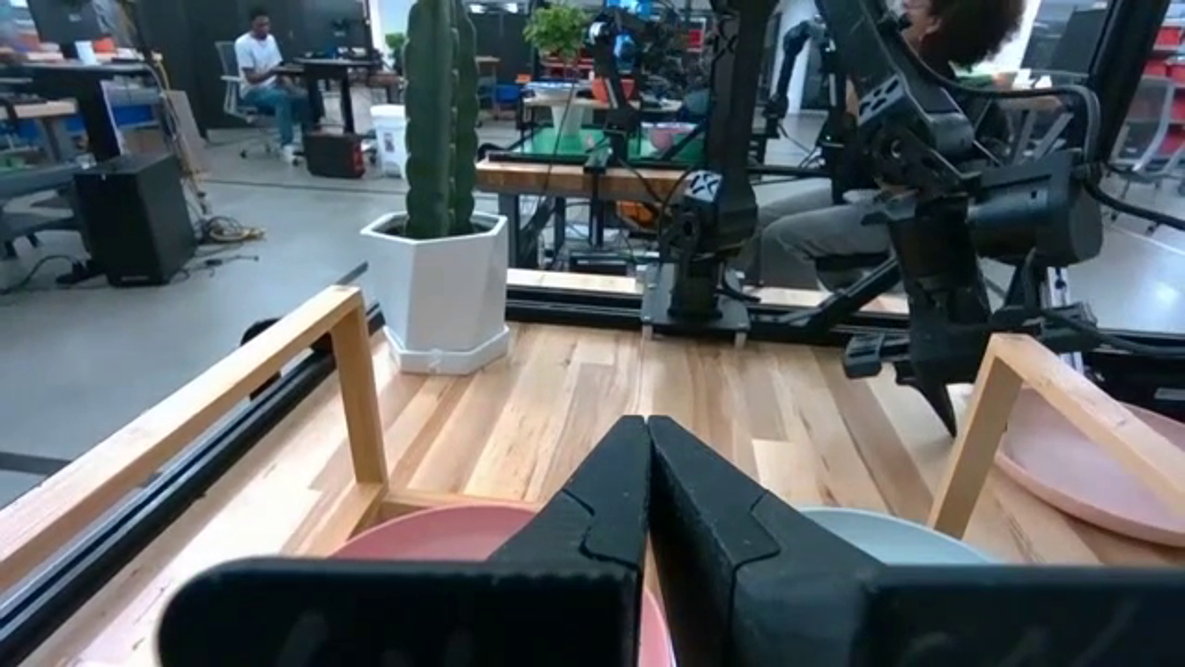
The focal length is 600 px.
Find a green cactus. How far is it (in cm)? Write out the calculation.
Pixel: (441, 67)
Opposite edges: (408, 119), (476, 119)
Size in the image = 476 - 408 = 68 px
Actual size: about 6.4 cm
Depth = focal length * actual size / size in the image = 600 * 6.4 / 68 = 56.5 cm
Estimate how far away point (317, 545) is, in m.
0.39
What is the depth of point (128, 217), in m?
2.71
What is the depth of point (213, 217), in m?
3.40
